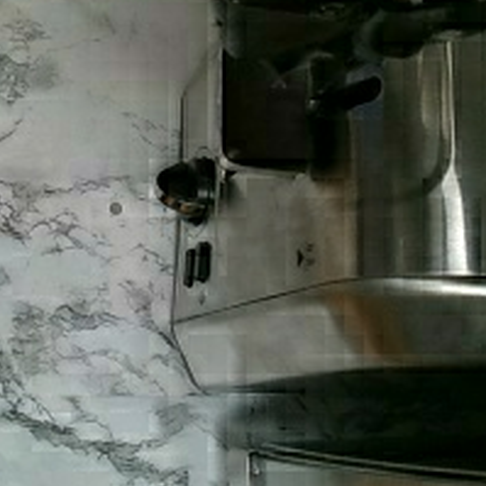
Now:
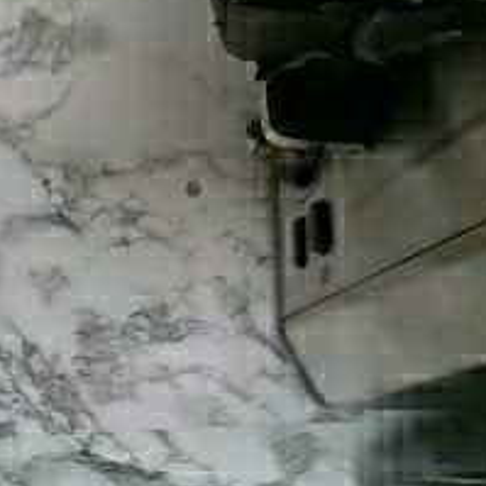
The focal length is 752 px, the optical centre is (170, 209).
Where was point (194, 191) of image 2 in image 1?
[116, 210]
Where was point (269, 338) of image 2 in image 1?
[164, 330]
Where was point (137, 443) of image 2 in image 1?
[54, 406]
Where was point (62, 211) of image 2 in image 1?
[9, 221]
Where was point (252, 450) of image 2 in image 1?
[141, 414]
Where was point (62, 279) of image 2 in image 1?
[5, 277]
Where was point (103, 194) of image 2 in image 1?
[43, 209]
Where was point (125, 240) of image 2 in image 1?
[58, 248]
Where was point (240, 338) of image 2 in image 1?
[141, 329]
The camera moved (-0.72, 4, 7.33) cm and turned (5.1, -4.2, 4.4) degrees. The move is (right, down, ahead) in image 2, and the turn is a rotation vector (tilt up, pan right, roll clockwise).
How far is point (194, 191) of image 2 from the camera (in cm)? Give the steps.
In image 1: (116, 210)
Lens distortion: small
Corrected for the turn = (116, 210) rotated by (-5.1, 4.2, -4.4) degrees = (174, 279)
Disparity in y = 279 - 191 = 88 px
Pixels from centre = 279 - 209 = 70 px
Depth = (focal length * move down - pixels from centre * move ahead) / disparity = (752 * 4 - 70 * 7.33) / 88 = (3008 - 513.1) / 88 = 2494.9 / 88 = 28.4 cm
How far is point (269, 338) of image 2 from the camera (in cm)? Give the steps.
In image 1: (164, 330)
Lens distortion: small
Corrected for the turn = (164, 330) rotated by (-5.1, 4.2, -4.4) degrees = (232, 398)
Disparity in y = 398 - 338 = 60 px
Pixels from centre = 398 - 209 = 189 px
Depth = (focal length * move down - pixels from centre * move ahead) / disparity = (752 * 4 - 189 * 7.33) / 60 = (3008 - 1385.37) / 60 = 1622.63 / 60 = 27.0 cm
